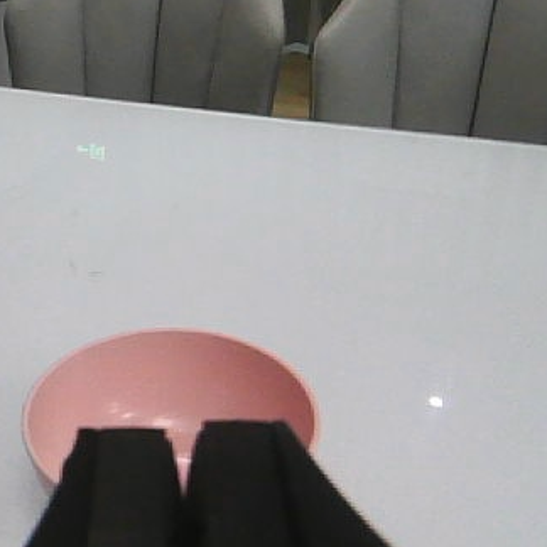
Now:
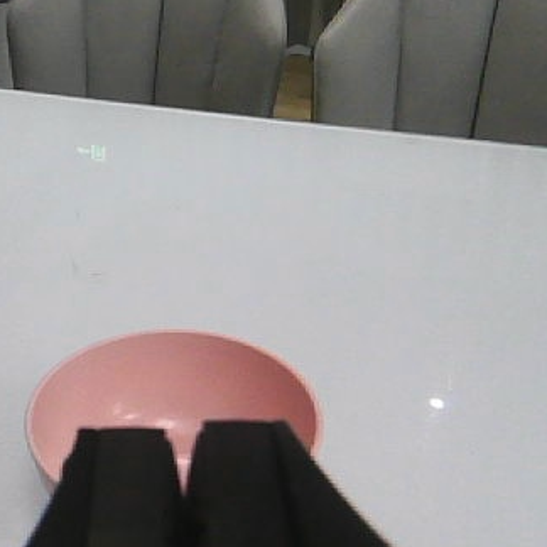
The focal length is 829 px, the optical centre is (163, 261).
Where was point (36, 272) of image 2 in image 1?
[33, 271]
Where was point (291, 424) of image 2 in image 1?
[290, 424]
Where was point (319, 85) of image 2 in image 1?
[318, 83]
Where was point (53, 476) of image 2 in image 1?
[51, 476]
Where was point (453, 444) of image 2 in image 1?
[452, 443]
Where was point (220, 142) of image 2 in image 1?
[218, 140]
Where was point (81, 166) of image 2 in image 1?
[79, 164]
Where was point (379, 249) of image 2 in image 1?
[377, 247]
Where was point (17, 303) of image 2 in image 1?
[15, 301]
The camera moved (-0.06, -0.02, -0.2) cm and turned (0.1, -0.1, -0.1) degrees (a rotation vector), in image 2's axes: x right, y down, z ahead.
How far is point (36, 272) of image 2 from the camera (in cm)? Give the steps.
Match in image 1: (33, 271)
Lens distortion: small
Corrected for the turn = (33, 271) rotated by (-0.1, 0.1, 0.1) degrees = (34, 272)
Disparity in x = 34 - 36 = -2 px, too small to triangulate
Depth ~ 61.7 cm
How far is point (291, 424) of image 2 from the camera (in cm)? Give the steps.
Match in image 1: (290, 424)
Lens distortion: small
Corrected for the turn = (290, 424) rotated by (-0.1, 0.1, 0.1) degrees = (291, 426)
Disparity in y = 426 - 424 = 2 px, too small to triangulate
Depth ~ 39.7 cm
